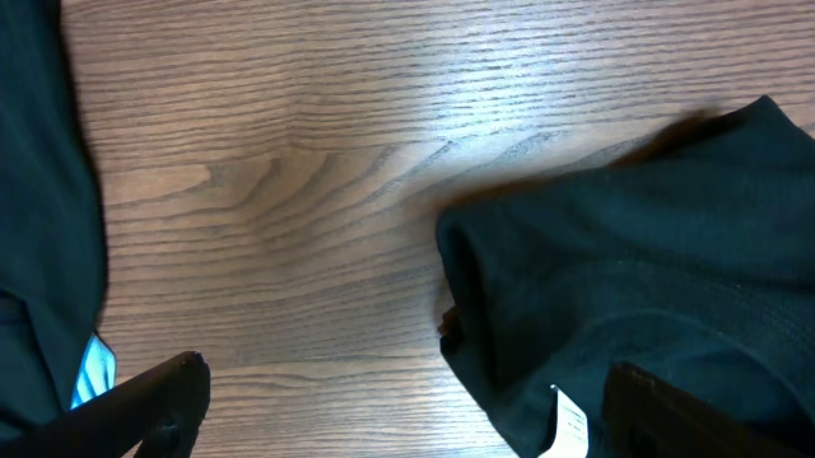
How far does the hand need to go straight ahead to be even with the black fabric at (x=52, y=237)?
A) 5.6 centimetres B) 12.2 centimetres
B) 12.2 centimetres
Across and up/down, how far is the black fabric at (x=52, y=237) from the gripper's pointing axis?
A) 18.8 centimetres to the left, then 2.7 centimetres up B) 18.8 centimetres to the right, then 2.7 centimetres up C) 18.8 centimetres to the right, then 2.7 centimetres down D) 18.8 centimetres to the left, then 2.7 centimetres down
D) 18.8 centimetres to the left, then 2.7 centimetres down
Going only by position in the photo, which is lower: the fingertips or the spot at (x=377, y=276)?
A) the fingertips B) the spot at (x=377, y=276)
A) the fingertips
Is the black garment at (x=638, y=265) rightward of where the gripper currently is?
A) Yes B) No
A) Yes
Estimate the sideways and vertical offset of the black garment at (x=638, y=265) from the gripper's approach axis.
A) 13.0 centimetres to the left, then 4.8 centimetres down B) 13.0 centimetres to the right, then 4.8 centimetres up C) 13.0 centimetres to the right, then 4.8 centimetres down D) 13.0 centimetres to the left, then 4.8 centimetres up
C) 13.0 centimetres to the right, then 4.8 centimetres down
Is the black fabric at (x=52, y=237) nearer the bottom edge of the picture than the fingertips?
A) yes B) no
B) no
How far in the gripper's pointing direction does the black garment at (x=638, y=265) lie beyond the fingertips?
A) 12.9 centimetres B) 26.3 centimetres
A) 12.9 centimetres
